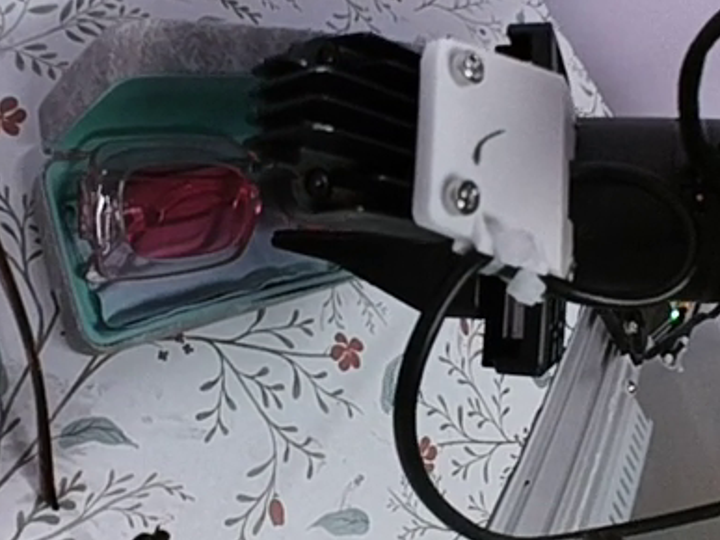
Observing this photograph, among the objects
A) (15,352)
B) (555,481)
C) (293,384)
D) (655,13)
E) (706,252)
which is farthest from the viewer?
(655,13)

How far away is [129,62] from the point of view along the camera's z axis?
0.465 feet

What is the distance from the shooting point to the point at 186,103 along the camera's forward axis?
0.183m

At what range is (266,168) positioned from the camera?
0.360 feet

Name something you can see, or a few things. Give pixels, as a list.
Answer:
- black cable (406, 408)

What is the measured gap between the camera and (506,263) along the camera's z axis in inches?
4.71

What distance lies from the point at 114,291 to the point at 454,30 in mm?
330

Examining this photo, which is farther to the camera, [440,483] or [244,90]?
[440,483]

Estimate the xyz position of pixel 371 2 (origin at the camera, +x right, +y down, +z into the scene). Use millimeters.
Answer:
(6, -165, 370)

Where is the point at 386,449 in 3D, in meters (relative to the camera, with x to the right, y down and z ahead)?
(0.011, 0.079, 0.271)

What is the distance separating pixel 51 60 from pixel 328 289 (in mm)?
150

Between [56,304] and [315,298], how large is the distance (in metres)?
0.112

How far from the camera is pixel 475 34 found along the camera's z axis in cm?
45.2

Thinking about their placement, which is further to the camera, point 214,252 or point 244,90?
point 214,252

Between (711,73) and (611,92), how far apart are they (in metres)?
0.116

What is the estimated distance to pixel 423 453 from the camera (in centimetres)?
28.7

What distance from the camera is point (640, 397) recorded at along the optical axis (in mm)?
464

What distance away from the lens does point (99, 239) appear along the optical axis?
0.187m
